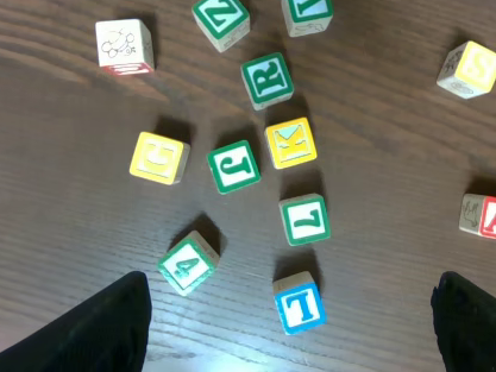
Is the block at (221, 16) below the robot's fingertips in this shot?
No.
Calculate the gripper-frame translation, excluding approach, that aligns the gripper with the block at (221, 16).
Left 4.6 centimetres / up 4.3 centimetres.
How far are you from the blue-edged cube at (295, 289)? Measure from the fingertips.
18.1 centimetres.
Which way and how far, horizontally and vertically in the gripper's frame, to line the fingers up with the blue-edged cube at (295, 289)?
Right 0.5 centimetres / down 12.7 centimetres.
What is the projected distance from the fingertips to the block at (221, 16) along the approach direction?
21.1 centimetres.
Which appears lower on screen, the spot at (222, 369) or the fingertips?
The spot at (222, 369).
